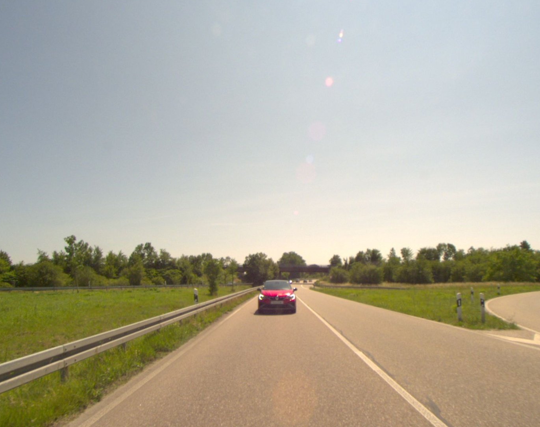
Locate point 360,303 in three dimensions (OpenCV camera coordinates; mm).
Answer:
(6080, 6046, 23153)

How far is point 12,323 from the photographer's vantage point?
1236 centimetres

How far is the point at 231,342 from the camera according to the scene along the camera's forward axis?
9279 millimetres

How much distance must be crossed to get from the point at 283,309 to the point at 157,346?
8.90m

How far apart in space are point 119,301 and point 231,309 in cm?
856

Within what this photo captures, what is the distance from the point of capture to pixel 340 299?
2752cm

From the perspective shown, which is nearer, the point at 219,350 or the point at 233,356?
the point at 233,356

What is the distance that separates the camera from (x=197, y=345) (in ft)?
29.6

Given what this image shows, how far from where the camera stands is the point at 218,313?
52.3 feet

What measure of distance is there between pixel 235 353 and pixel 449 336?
20.0 feet

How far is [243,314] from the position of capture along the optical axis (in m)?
16.9

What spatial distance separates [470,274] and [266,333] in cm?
7438

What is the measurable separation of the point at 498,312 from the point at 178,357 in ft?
50.8

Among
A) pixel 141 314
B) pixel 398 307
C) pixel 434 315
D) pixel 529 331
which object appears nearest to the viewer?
pixel 529 331

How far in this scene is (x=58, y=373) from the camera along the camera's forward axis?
14.7 ft

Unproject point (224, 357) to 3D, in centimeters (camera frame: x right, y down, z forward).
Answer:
(-101, 315, 744)

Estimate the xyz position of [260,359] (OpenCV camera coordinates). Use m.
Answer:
(-0.20, 3.10, 7.21)

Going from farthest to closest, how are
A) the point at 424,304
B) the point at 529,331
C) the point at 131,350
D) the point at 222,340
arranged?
the point at 424,304 → the point at 529,331 → the point at 222,340 → the point at 131,350

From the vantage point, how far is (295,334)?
412 inches

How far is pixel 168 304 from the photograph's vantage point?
21.0 m

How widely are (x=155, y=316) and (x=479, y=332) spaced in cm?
1400

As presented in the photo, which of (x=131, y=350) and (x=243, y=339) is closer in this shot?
(x=131, y=350)

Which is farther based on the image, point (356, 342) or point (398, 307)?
point (398, 307)
